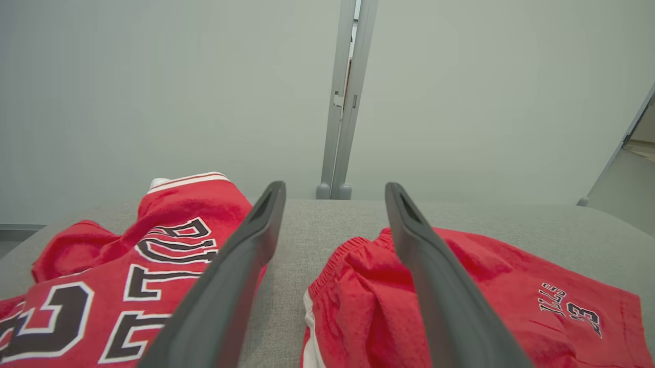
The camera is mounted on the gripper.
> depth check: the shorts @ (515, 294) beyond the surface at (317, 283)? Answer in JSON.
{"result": true}
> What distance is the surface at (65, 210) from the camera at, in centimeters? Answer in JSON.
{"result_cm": 68.0}
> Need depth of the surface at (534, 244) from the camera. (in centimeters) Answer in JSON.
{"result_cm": 37.4}
